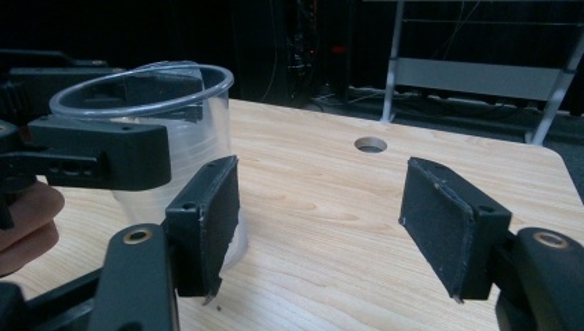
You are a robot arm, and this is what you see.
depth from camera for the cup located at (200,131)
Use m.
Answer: 0.164
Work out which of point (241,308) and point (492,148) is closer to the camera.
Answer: point (241,308)
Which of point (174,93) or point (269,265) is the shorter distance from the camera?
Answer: point (174,93)
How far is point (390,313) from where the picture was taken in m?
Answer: 0.243
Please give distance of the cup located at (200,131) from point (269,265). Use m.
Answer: 0.172
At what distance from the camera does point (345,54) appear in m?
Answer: 1.665
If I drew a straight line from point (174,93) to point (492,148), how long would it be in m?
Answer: 0.454
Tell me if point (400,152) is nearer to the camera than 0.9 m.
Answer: Yes.
